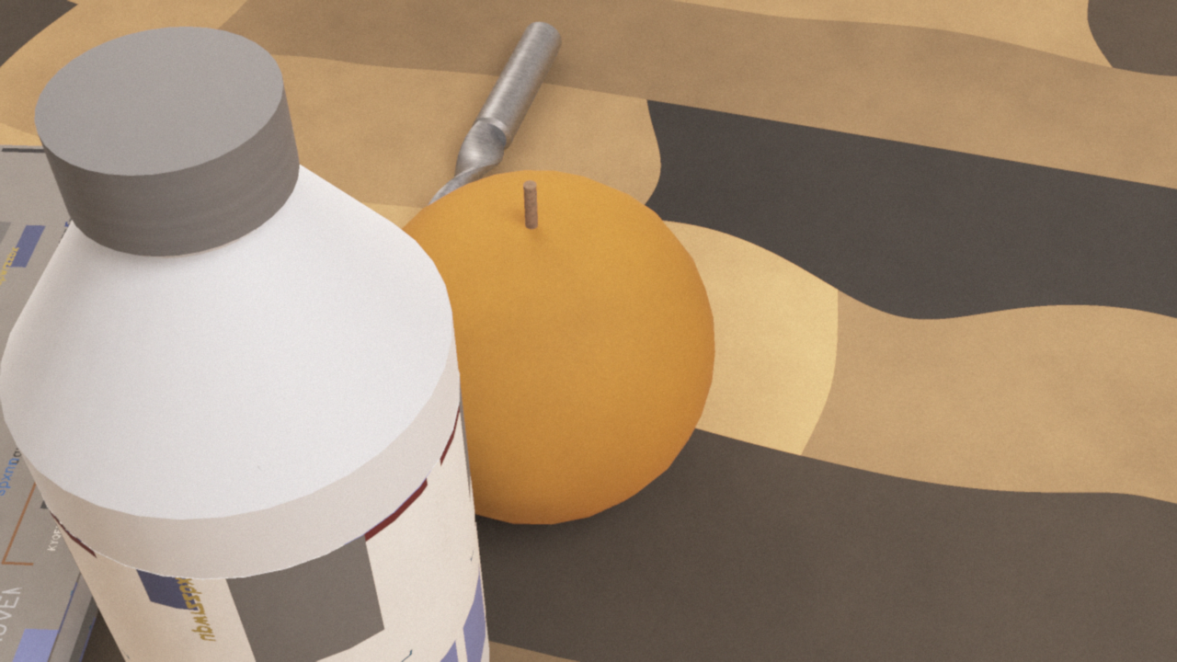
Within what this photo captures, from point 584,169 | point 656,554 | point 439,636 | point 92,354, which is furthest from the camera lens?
point 584,169

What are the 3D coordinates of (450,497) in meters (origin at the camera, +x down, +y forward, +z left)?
(0.026, 0.209, 0.022)

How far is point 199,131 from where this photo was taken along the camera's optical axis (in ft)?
0.526

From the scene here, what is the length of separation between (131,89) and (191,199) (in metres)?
0.019

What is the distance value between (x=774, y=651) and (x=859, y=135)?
17.1 centimetres

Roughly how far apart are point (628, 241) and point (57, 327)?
116mm

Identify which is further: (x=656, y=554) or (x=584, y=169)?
(x=584, y=169)

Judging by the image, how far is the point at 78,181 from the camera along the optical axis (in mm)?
158

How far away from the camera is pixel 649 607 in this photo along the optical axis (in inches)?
11.01

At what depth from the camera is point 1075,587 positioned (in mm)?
283

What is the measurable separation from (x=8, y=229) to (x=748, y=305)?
188mm

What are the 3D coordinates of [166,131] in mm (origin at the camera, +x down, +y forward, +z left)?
(-24, 160, 51)

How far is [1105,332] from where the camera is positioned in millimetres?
333

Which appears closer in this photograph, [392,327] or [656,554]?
[392,327]

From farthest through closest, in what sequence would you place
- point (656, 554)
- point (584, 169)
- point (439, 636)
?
1. point (584, 169)
2. point (656, 554)
3. point (439, 636)

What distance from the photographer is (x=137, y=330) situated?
170 millimetres

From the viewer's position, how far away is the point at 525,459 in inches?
9.94

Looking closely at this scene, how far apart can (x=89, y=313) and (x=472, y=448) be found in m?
0.095

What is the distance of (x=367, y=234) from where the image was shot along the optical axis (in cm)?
19.0

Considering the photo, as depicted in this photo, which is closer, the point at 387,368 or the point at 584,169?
the point at 387,368

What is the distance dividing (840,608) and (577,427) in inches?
2.91

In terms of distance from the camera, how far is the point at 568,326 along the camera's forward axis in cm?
24.7

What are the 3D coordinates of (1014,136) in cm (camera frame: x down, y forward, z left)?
(-5.6, 38.6, -12.3)
